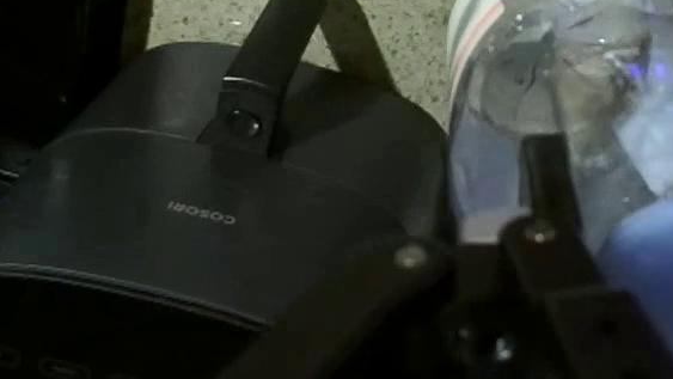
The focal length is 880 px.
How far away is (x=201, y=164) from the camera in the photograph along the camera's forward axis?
51.2 cm

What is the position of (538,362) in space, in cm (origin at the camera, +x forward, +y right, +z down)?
(10.3, 2.4, 2.0)

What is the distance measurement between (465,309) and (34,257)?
1.147 ft

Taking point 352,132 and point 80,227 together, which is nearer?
point 80,227

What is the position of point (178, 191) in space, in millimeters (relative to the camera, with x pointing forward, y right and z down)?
(488, -81, 0)

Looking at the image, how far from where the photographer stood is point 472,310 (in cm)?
11.9

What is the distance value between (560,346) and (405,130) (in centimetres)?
52.2

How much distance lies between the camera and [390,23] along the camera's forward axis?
0.630 m

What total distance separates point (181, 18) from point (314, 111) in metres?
0.138

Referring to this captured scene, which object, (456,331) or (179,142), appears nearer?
(456,331)

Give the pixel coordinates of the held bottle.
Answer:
(604, 87)

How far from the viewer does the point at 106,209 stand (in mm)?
468

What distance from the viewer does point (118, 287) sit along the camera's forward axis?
1.373ft

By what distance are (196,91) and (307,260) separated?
0.178m

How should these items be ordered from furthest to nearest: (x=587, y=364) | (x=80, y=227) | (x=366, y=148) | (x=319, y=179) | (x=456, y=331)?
(x=366, y=148) → (x=319, y=179) → (x=80, y=227) → (x=456, y=331) → (x=587, y=364)

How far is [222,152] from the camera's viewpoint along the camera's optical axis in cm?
52.3

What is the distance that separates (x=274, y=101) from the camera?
1.650ft

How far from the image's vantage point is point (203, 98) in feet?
1.893
